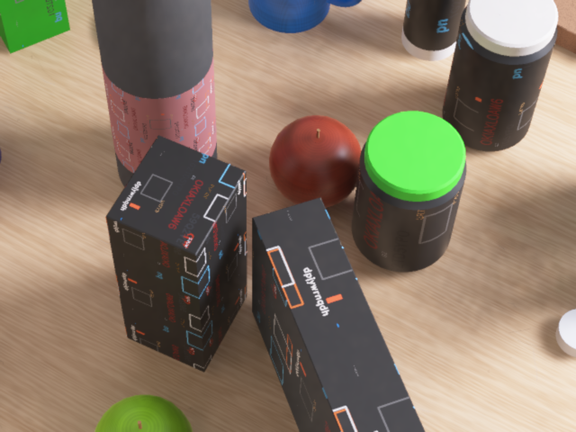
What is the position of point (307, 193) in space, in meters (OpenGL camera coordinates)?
(0.016, 0.018, -1.111)

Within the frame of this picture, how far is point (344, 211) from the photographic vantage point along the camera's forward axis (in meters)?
1.156

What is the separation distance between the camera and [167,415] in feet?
3.225

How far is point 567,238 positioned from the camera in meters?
1.147

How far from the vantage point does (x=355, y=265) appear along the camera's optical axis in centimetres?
112.8

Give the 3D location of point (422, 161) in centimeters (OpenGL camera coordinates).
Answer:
(10.4, 4.2, -103.5)

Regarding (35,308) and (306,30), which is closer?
(35,308)

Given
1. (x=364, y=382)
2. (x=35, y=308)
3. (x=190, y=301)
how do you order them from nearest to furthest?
(x=364, y=382)
(x=190, y=301)
(x=35, y=308)

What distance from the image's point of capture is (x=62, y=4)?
122.2 cm

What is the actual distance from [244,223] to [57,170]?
9.55 inches

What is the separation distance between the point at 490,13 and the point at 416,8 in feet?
0.414

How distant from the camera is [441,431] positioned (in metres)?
1.051

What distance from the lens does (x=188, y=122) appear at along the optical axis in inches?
41.81

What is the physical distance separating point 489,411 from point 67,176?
0.415 m

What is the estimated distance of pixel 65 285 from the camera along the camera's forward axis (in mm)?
1112

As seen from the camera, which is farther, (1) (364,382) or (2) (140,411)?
(2) (140,411)

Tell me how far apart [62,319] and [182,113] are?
0.199 metres
